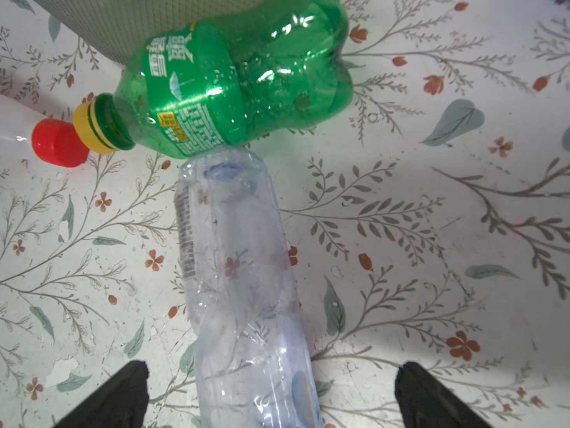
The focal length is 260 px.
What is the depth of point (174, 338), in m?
0.18
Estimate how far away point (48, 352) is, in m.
0.20
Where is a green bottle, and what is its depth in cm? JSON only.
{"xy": [236, 77], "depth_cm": 12.5}
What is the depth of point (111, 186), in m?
0.20
